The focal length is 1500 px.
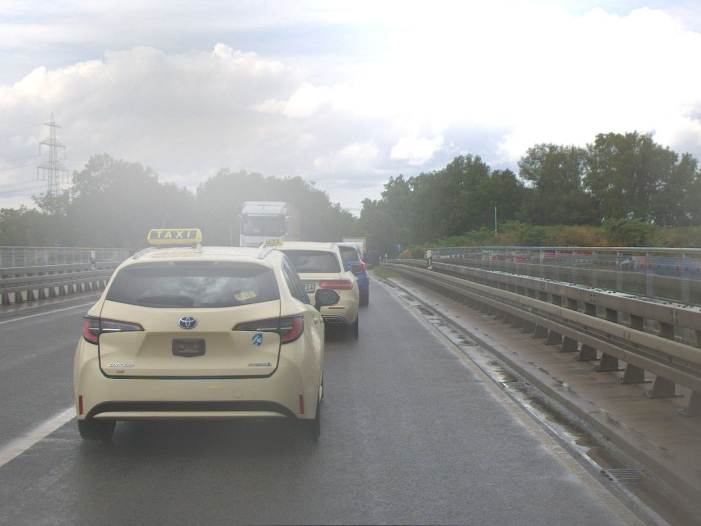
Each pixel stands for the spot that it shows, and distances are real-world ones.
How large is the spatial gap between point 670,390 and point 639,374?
1314mm

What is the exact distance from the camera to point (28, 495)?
29.4 ft

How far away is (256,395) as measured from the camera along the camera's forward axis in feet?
32.6

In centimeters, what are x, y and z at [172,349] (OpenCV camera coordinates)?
(-118, 57, 996)

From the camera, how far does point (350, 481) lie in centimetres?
938

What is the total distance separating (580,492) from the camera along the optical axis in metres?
9.06

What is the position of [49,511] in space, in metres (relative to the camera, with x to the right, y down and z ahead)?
(-1.66, 1.36, 8.27)

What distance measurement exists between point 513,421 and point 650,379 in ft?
8.01

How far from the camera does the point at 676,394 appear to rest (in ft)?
42.8

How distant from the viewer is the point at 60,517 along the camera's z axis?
8188 mm

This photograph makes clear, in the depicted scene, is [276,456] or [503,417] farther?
[503,417]

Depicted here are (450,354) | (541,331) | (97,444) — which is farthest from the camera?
(541,331)

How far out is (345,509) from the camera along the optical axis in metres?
8.40

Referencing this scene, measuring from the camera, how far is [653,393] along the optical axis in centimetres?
1362

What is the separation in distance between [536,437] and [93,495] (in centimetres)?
343

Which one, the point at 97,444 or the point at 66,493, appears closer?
the point at 66,493

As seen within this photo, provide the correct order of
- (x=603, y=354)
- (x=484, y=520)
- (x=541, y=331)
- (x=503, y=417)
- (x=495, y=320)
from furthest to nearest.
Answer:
(x=495, y=320)
(x=541, y=331)
(x=603, y=354)
(x=503, y=417)
(x=484, y=520)

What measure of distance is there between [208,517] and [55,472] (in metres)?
2.06

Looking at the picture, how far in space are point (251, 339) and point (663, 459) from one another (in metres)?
2.81

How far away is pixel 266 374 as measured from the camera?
997 centimetres

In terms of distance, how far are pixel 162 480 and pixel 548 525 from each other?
9.00 ft

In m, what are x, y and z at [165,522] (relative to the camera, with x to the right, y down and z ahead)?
(-0.98, 1.38, 8.01)

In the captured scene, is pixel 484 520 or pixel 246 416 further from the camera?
pixel 246 416
